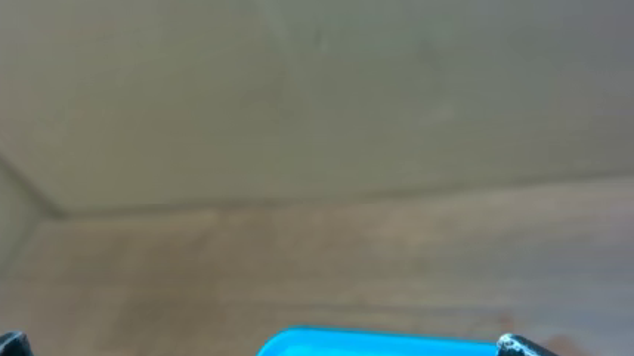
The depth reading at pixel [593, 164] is 55 cm.
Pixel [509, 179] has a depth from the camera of 59 cm.
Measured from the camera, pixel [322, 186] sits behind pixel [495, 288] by 17 cm.
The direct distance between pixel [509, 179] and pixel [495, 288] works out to 14 cm.
